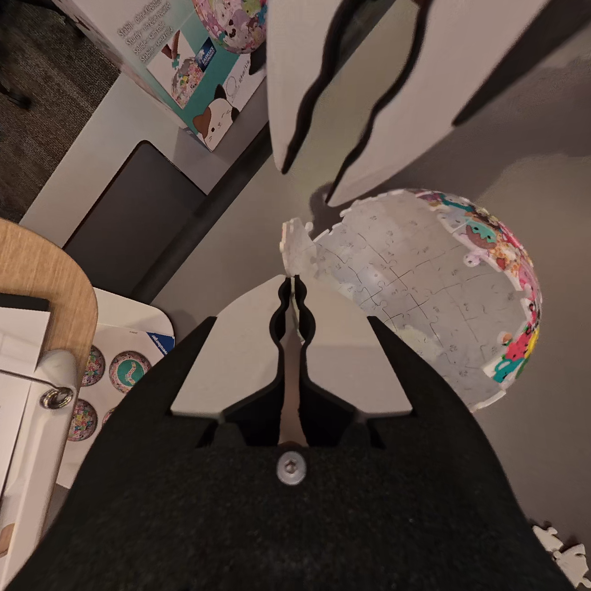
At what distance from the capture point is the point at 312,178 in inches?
8.97

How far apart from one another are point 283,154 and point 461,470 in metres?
0.125

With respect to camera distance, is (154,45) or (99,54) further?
(99,54)

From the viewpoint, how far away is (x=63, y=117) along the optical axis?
3.394 feet

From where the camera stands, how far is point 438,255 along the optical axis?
10.3 centimetres

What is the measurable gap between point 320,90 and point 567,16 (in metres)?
0.070

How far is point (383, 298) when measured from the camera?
113 millimetres

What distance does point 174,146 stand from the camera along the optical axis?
24.8cm

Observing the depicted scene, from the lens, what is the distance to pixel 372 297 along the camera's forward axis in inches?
4.54

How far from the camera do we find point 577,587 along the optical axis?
20.2 centimetres

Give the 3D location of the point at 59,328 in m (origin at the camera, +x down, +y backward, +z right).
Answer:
(0.018, -0.130, -0.124)

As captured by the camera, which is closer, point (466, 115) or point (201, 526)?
point (201, 526)

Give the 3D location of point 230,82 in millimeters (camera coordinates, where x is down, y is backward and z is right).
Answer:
(-176, -205, -54)

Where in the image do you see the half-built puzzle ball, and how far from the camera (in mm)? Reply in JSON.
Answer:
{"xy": [425, 287], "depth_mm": 105}

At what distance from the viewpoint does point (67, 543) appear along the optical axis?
0.043 metres

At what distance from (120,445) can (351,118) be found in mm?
268

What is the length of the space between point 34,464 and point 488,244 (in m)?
0.227

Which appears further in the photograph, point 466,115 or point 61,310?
point 61,310

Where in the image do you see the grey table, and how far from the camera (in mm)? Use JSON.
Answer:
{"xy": [527, 207], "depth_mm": 201}
